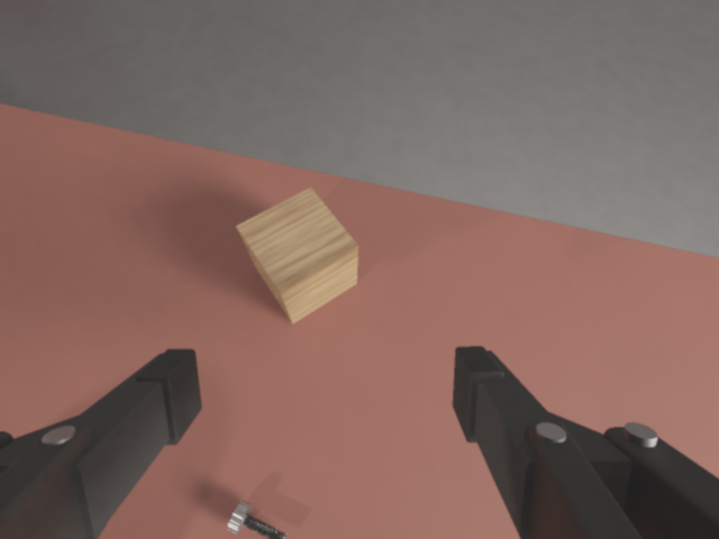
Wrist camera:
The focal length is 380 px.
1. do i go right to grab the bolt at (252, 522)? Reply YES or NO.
NO
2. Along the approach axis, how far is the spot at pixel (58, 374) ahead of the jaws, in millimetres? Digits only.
49
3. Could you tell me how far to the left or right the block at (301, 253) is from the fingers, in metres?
0.013 left
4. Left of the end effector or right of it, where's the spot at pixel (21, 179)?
left
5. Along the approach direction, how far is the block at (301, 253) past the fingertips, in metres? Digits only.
0.050
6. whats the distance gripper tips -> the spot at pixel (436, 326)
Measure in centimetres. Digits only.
8.1
